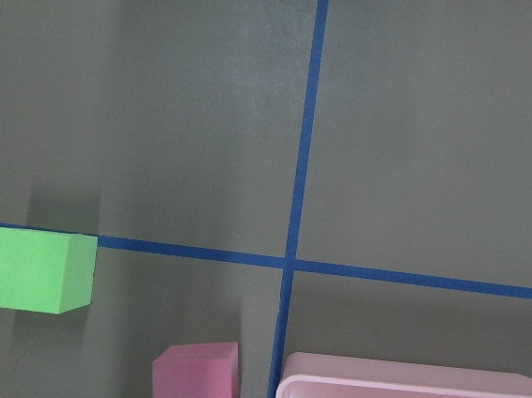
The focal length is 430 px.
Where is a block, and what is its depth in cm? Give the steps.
Position in the image: (41, 269)
Edges: (36, 310), (44, 231)
Size in the image = √((44 - 36)² + (310 - 231)²) = 79 px
True size ≈ 6.0 cm
Distance = focal length × true size / size in the image = 430 × 6.0 / 79 = 32.7 cm
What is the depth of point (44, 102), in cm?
39.4
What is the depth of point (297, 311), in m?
0.398
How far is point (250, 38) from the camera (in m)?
0.404
